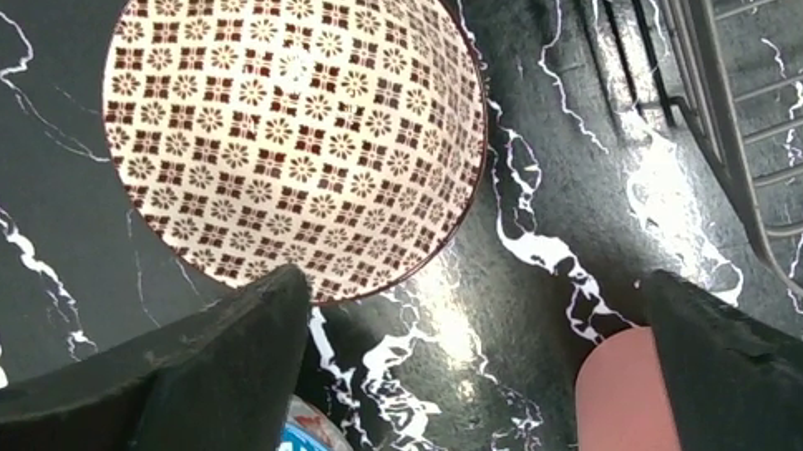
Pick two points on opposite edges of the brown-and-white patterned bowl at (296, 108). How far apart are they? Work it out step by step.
Physical size ≈ 11.4 cm
Opposite edges: (103, 75), (486, 140)
Apparent size = √((486 - 103)² + (140 - 75)²) = 388 px
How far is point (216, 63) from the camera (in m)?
0.223
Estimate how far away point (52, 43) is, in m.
0.245
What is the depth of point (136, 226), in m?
0.263
